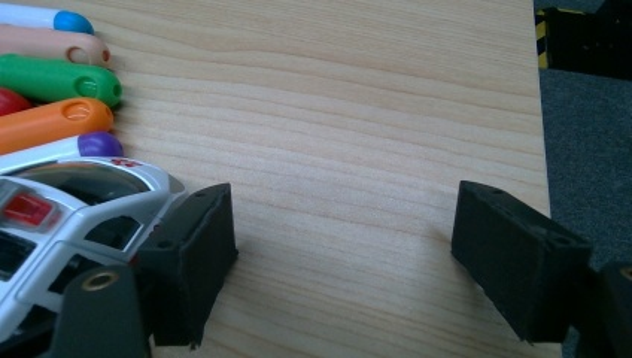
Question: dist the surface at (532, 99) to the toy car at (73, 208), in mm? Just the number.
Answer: 166

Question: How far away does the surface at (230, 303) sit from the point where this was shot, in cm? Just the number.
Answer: 9.8

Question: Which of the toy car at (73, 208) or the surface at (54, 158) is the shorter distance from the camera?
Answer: toy car at (73, 208)

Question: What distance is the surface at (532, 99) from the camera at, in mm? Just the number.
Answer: 137

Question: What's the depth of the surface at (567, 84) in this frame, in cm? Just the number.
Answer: 92.2

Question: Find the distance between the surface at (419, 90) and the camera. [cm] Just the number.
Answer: 14.0

